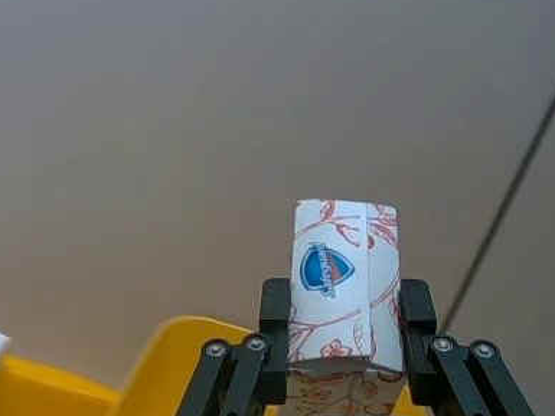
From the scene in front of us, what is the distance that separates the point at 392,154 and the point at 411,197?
3.3 centimetres

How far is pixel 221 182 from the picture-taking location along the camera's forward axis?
388 mm

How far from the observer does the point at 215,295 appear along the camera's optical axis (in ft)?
1.392

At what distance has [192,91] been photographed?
36.5 cm

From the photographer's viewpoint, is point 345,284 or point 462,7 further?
point 462,7

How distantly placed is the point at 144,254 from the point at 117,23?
0.161 metres

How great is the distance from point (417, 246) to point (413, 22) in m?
0.150

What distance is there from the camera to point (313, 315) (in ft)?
0.527

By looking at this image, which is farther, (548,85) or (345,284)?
(548,85)

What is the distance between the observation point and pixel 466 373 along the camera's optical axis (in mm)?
142

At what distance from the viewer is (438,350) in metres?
0.148

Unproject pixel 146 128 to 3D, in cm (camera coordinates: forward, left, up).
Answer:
(37.9, 8.6, 5.3)

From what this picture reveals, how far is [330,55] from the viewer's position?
34.4 cm

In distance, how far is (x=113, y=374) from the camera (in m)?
0.466

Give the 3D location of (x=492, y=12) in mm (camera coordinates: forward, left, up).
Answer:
(319, -125, 115)

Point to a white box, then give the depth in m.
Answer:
[345,275], 0.165 m

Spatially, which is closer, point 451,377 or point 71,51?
point 451,377

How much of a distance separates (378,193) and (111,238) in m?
0.193
